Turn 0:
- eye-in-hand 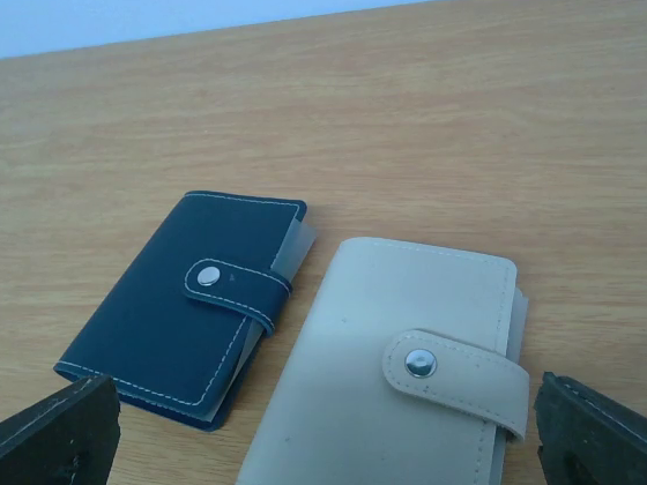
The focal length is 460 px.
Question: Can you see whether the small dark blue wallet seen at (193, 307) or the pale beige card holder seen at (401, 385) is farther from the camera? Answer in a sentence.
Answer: Of the small dark blue wallet seen at (193, 307) and the pale beige card holder seen at (401, 385), the camera is farther from the small dark blue wallet.

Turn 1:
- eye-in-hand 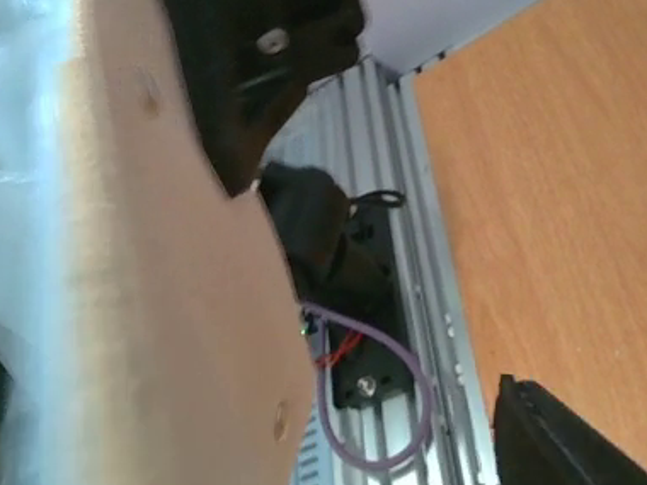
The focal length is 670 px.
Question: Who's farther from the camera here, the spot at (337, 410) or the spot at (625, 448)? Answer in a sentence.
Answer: Ranking the spot at (337, 410) and the spot at (625, 448) by depth, the farther comes out as the spot at (337, 410).

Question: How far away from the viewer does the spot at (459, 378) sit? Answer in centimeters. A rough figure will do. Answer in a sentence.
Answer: From where the picture was taken, the spot at (459, 378) is about 49 centimeters away.

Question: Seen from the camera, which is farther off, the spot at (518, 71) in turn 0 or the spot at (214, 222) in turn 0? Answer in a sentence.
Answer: Of the spot at (518, 71) in turn 0 and the spot at (214, 222) in turn 0, the one with the larger depth is the spot at (518, 71) in turn 0.

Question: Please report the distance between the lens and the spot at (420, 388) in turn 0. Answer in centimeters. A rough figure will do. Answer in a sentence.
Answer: By my estimate, the spot at (420, 388) in turn 0 is 14 centimeters from the camera.

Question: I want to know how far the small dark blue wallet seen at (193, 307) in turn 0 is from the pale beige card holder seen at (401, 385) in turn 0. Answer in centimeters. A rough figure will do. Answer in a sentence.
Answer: In the real scene, the small dark blue wallet seen at (193, 307) in turn 0 and the pale beige card holder seen at (401, 385) in turn 0 are separated by 9 centimeters, point to point.

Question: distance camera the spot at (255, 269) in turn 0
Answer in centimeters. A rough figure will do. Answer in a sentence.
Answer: The image puts the spot at (255, 269) in turn 0 at a depth of 19 centimeters.

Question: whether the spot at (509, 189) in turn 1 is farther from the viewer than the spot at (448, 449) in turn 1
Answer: Yep.

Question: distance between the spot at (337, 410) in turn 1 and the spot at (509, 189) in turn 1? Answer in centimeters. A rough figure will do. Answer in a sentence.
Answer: The Euclidean distance from the spot at (337, 410) in turn 1 to the spot at (509, 189) in turn 1 measures 22 centimeters.

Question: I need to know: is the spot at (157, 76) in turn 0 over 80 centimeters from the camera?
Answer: Nope.

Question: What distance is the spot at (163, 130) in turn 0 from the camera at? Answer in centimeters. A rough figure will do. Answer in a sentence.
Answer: The distance between the lens and the spot at (163, 130) in turn 0 is 32 centimeters.

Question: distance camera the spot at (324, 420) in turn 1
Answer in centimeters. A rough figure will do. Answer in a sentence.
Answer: The spot at (324, 420) in turn 1 is at a depth of 54 centimeters.

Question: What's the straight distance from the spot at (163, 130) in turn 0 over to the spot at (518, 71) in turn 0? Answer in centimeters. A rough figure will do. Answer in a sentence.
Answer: The spot at (163, 130) in turn 0 and the spot at (518, 71) in turn 0 are 24 centimeters apart.

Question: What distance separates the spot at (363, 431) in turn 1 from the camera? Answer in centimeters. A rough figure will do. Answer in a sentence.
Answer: The spot at (363, 431) in turn 1 appears at a camera distance of 52 centimeters.

